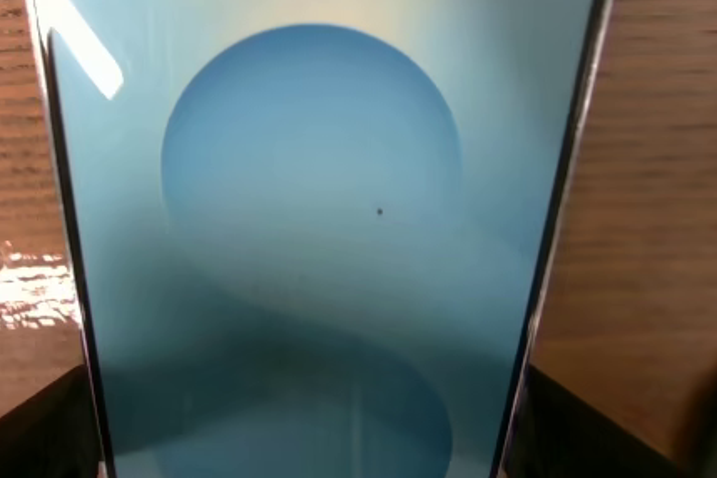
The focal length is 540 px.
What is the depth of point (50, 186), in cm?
8.5
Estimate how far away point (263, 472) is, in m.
0.091
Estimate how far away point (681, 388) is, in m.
0.112
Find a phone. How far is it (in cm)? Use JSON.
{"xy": [315, 57], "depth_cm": 6.9}
